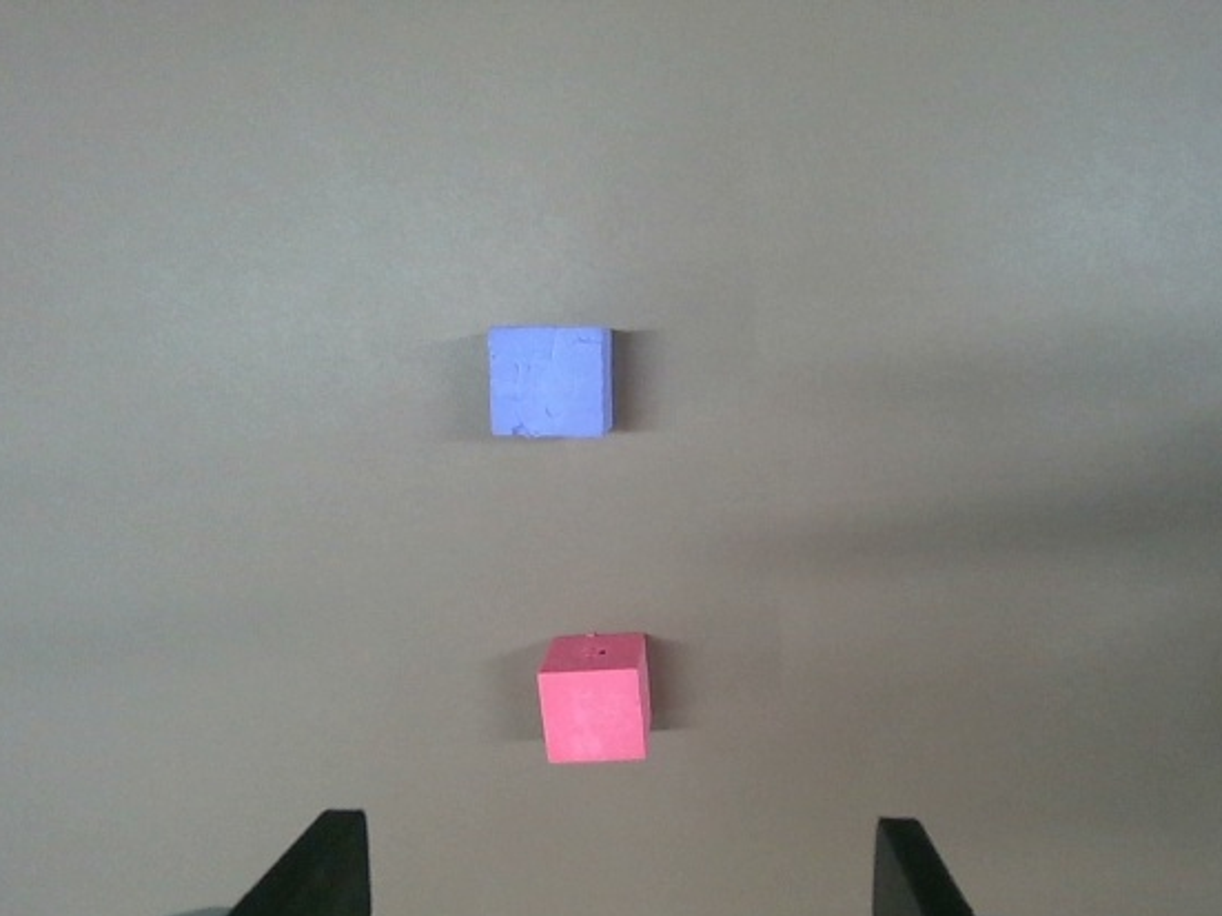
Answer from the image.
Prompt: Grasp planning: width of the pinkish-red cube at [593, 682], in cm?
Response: 6.3

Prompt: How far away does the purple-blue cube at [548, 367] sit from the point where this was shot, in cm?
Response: 46.2

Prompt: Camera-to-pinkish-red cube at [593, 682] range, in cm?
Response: 50.7

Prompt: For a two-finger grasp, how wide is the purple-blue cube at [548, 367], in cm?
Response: 6.5

